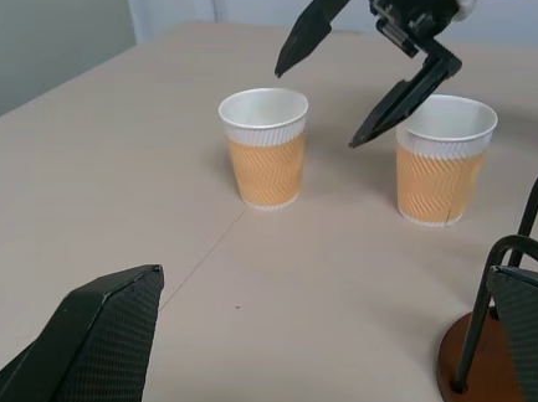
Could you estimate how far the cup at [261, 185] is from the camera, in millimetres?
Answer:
~405 mm.
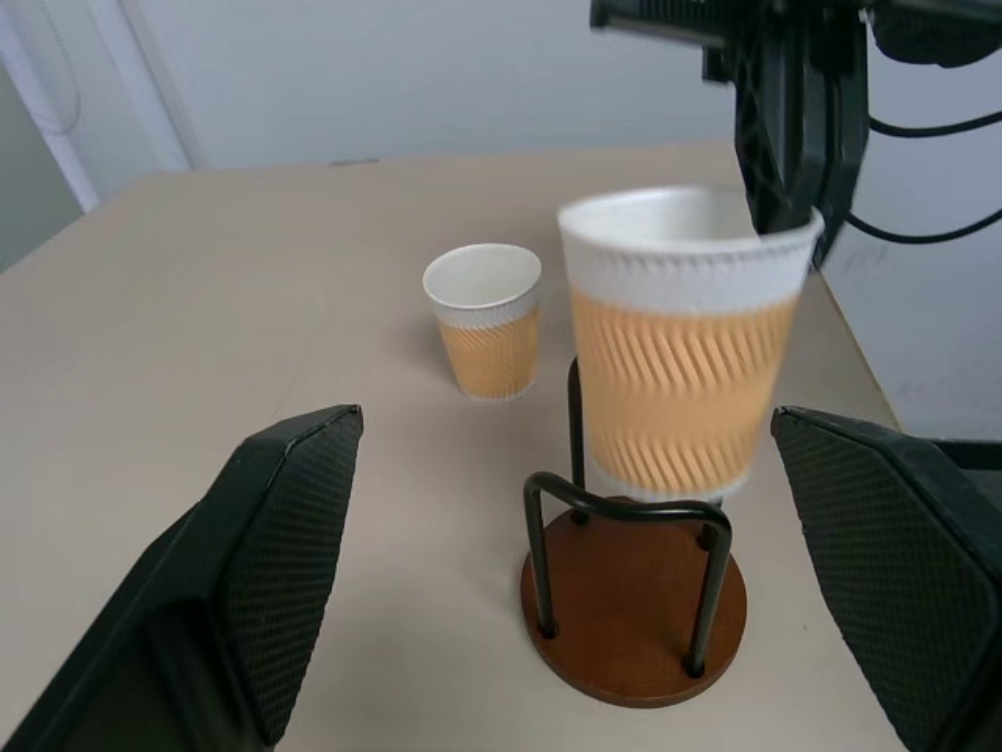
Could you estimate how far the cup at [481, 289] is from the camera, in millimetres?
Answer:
~387 mm.
